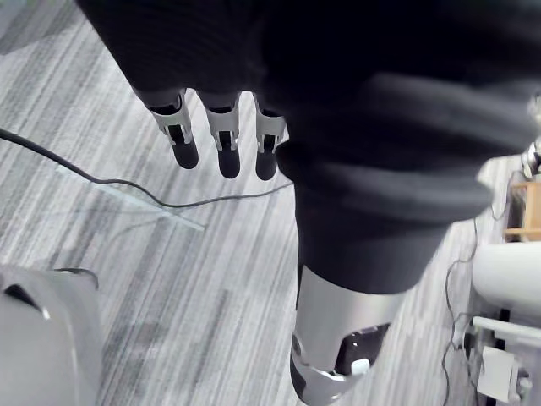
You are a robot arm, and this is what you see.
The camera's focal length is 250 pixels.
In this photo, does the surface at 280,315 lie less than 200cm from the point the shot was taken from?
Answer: Yes
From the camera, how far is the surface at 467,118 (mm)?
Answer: About 40mm from the camera.
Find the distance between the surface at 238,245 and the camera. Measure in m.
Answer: 0.712m from the camera.
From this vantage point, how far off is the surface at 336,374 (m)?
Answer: I'd say 0.073m.
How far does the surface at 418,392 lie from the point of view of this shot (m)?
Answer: Roughly 1.202m.
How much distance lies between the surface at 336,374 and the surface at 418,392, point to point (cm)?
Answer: Roughly 153.2cm in a straight line.
